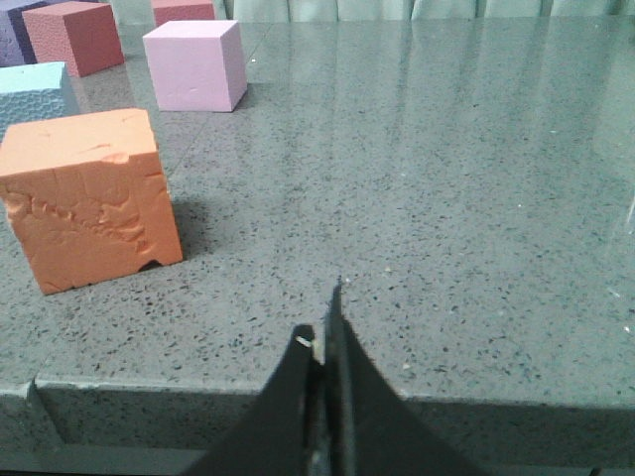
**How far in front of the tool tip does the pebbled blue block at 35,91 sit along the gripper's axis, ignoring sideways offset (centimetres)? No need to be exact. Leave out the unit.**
19

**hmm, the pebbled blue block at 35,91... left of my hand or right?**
left

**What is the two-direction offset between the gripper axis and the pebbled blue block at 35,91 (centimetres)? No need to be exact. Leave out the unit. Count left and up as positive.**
(17, 4)

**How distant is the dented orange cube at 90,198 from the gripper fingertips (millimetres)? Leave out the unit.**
140

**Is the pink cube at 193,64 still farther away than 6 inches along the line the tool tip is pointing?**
yes

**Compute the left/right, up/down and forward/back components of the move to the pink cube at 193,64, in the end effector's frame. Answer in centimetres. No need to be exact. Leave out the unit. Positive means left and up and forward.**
(10, 5, 31)

